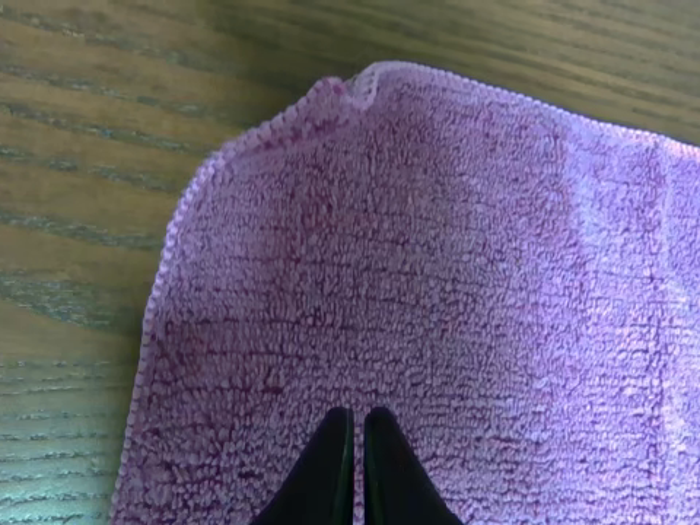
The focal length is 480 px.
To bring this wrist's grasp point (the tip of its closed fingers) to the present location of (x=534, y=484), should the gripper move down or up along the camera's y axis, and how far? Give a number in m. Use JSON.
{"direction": "down", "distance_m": 0.019}

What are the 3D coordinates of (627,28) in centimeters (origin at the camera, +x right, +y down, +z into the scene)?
(9.7, -8.1, 16.2)

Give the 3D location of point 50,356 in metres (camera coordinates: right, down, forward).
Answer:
(-0.063, 0.020, 0.100)

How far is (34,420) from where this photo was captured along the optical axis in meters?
0.10

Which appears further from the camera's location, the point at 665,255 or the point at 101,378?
the point at 665,255

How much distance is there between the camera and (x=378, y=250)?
0.11 meters

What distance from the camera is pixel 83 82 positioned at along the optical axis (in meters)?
0.11

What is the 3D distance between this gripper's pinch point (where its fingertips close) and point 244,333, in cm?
3.2

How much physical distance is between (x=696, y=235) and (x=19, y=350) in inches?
7.06

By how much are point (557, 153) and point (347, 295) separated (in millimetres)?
74

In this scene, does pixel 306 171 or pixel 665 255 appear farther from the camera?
pixel 665 255

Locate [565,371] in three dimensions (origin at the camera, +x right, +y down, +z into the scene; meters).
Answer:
(0.055, 0.028, 0.120)

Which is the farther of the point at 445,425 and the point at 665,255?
the point at 665,255

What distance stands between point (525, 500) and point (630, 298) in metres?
0.06

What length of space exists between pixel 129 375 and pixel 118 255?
26mm

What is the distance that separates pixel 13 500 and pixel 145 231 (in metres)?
0.06

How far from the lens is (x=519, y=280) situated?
4.83 inches

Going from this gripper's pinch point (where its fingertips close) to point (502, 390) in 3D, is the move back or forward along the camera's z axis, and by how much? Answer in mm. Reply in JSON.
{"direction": "forward", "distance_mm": 20}

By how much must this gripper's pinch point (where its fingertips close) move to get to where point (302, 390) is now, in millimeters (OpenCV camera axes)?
(-11, -6, 9)

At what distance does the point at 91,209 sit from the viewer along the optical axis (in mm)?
106

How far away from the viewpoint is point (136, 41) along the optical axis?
114mm

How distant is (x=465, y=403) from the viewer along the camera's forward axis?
0.367 feet

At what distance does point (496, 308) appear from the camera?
119mm

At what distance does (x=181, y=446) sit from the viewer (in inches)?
3.85
